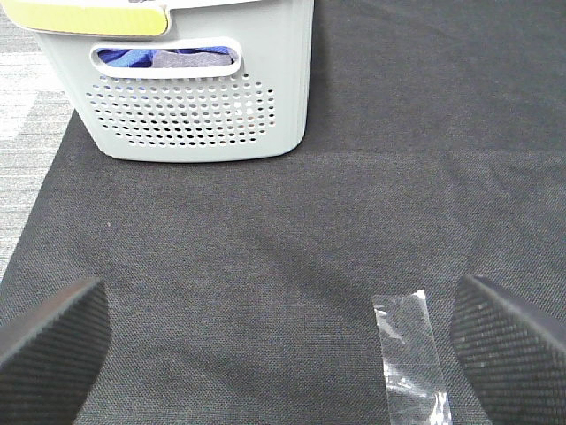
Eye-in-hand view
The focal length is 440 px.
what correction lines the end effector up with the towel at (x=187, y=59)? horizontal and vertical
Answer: left 7.7 centimetres, then up 4.6 centimetres
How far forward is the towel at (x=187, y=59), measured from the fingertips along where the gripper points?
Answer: 29.5 centimetres
